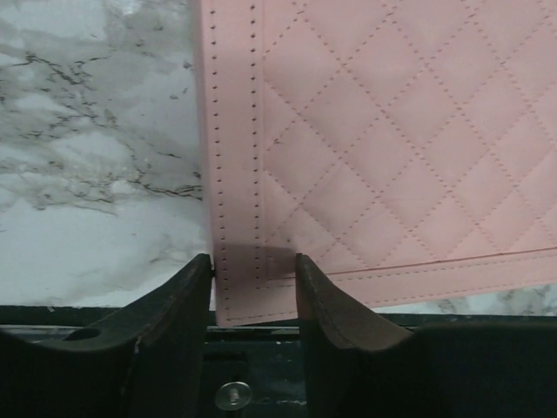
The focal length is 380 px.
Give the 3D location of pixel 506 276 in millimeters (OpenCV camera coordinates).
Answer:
(114, 34, 188)

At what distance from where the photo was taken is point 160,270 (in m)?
0.26

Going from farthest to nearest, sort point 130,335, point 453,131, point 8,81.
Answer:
point 8,81
point 453,131
point 130,335

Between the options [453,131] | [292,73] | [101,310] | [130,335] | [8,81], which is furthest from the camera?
[101,310]

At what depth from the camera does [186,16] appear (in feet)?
0.69

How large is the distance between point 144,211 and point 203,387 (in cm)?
15.4

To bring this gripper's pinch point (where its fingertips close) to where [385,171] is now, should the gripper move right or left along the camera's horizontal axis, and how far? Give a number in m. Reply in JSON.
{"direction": "right", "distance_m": 0.053}

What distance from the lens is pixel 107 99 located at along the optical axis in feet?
0.70

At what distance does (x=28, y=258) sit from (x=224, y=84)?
0.627ft

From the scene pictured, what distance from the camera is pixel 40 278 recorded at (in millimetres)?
241

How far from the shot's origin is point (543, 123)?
0.16 metres

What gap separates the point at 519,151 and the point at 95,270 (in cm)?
25.0

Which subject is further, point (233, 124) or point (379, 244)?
point (379, 244)

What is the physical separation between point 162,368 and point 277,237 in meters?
0.09

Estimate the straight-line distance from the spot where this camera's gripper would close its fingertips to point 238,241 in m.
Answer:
0.01

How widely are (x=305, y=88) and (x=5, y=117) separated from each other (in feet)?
0.58

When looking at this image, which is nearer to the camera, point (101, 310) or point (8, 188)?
point (8, 188)

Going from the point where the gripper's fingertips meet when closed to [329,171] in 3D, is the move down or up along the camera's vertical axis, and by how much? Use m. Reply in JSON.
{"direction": "up", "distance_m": 0.035}

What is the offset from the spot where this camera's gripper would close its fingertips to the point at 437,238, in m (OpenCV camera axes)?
(0.082, -0.007, 0.022)

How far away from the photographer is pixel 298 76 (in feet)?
0.44

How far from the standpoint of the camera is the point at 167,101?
0.729 ft

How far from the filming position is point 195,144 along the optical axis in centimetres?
23.5

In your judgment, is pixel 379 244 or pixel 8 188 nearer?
pixel 379 244

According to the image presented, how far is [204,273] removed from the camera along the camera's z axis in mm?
120

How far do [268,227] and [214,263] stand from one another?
26 millimetres

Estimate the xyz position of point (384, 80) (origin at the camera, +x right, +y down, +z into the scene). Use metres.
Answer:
(0.039, -0.048, 0.141)

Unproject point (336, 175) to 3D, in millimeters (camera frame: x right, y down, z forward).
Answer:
(23, -13, 150)
